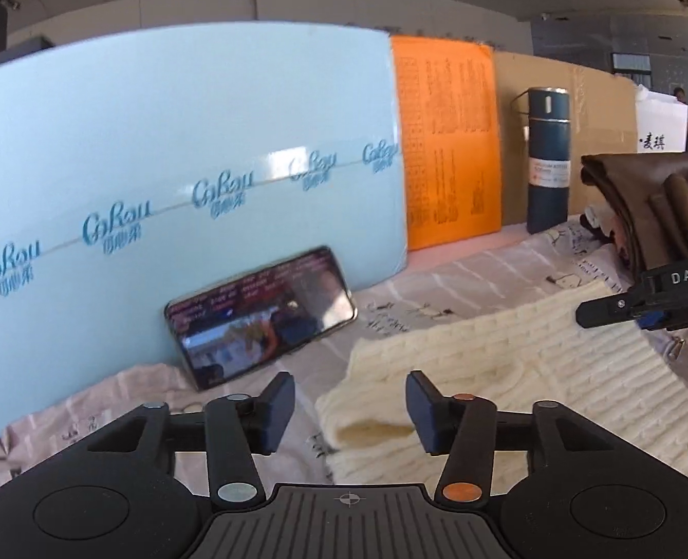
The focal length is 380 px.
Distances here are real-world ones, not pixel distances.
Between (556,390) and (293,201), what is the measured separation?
25.2 centimetres

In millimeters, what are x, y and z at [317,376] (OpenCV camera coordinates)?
(-19, 70, 270)

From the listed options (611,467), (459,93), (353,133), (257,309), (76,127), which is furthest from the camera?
(459,93)

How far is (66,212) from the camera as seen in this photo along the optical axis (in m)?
0.208

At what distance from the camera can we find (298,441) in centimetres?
21.0

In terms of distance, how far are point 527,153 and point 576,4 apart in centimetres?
538.5

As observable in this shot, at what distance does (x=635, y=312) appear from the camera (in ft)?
0.578

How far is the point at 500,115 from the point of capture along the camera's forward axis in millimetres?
495

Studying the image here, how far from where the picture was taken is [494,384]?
19.5 cm

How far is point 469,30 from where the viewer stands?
4.303 metres

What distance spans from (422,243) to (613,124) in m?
0.492

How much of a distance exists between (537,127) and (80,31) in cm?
410.9

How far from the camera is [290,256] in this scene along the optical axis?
0.337 metres

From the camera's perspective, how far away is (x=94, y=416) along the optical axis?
21.6cm

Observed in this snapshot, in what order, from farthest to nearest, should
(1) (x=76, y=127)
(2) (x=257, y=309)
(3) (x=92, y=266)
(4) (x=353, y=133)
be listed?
(4) (x=353, y=133) > (2) (x=257, y=309) > (3) (x=92, y=266) > (1) (x=76, y=127)

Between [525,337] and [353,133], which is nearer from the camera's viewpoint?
[525,337]

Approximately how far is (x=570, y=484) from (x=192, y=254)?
28.1 centimetres

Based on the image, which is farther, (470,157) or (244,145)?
(470,157)

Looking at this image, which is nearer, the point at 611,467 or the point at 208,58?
the point at 611,467

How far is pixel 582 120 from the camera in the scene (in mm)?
544

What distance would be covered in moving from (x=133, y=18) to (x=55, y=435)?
13.514 feet

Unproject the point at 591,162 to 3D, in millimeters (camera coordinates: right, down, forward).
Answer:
(310, -150, 394)

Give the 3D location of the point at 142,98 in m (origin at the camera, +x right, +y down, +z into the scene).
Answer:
(-0.143, -0.128, 0.223)
